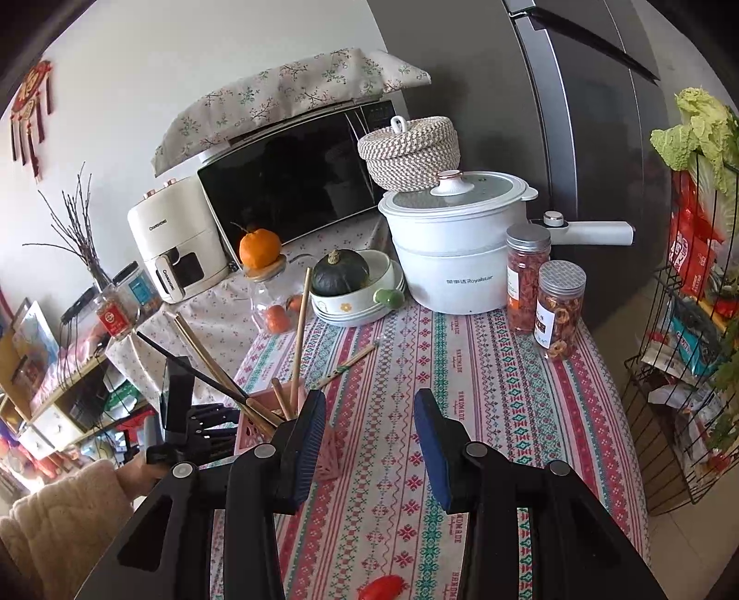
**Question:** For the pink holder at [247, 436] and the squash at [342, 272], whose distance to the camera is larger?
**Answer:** The squash

